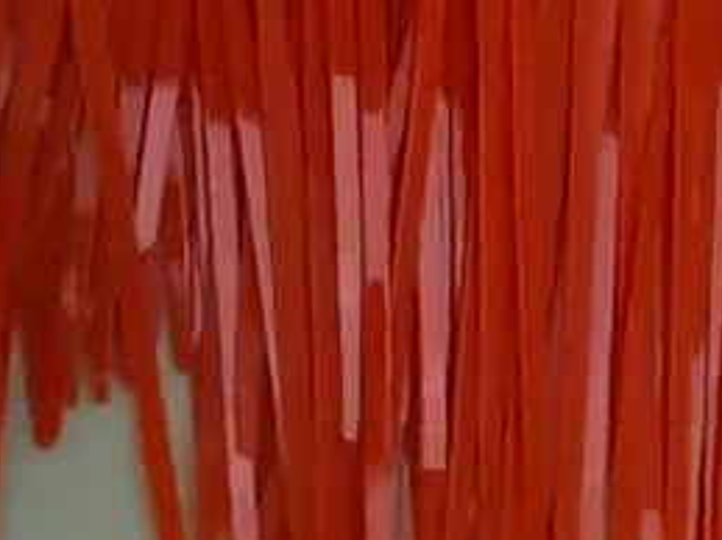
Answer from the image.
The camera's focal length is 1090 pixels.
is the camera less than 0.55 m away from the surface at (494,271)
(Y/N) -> Y
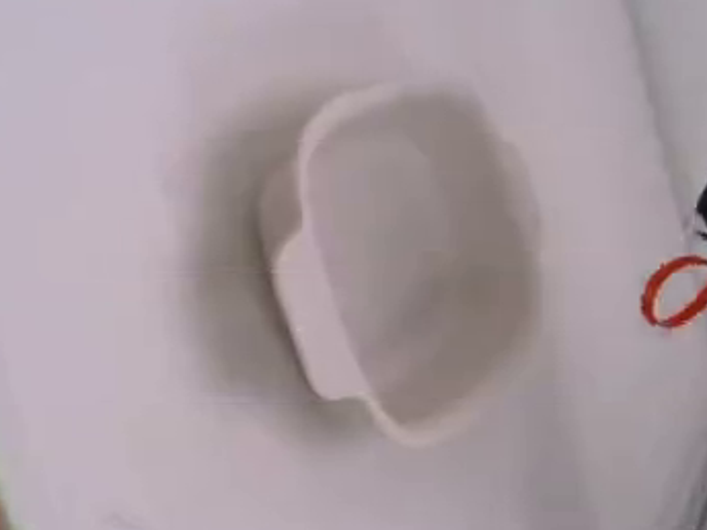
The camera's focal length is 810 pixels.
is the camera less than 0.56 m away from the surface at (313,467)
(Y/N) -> Y
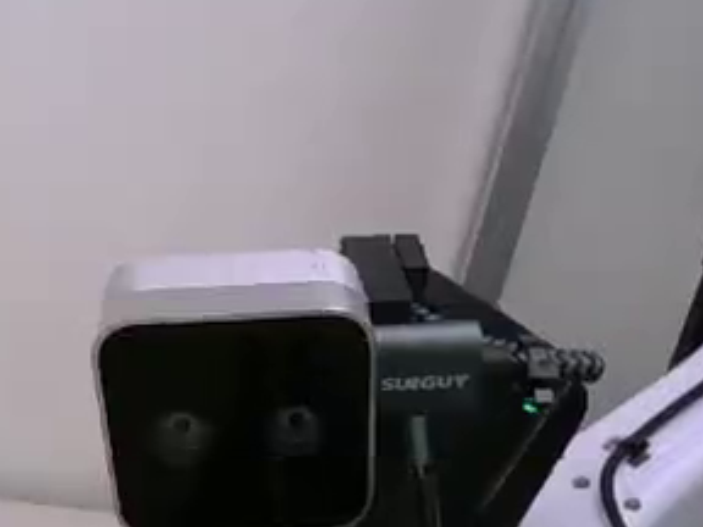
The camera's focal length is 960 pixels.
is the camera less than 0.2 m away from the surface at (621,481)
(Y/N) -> N
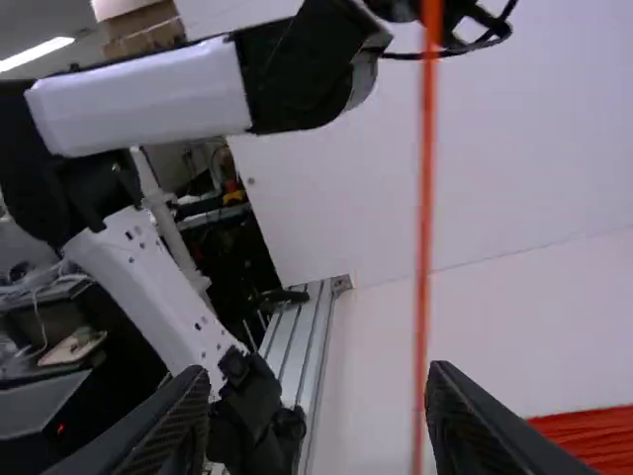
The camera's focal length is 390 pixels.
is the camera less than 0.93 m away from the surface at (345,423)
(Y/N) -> Y
